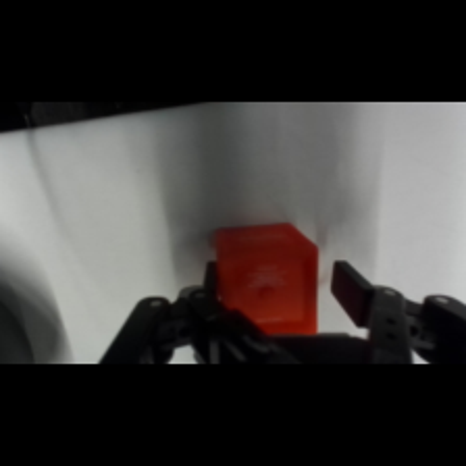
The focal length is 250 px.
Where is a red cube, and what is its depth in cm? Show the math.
Pixel: (267, 279)
Edge pixels: (219, 278), (317, 278)
Span in the image = 317 − 219 = 98 px
Real span ≈ 5.1 cm
Depth = focal length × real span / span in the image = 250 × 5.1 / 98 = 13.0 cm
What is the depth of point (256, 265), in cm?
12.9
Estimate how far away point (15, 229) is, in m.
0.171
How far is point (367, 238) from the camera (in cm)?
18.2
